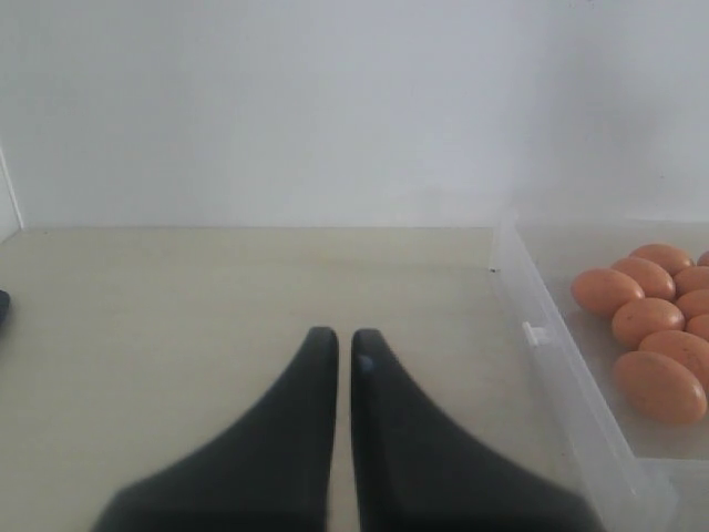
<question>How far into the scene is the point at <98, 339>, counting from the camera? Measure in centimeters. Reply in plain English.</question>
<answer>49.6 centimetres.</answer>
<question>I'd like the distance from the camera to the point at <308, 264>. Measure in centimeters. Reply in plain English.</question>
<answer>Around 61.4 centimetres.</answer>
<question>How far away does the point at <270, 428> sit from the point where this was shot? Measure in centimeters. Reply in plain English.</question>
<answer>About 7.5 centimetres from the camera.</answer>
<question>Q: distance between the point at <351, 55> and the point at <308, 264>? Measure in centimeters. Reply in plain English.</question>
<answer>It's about 23.5 centimetres.</answer>
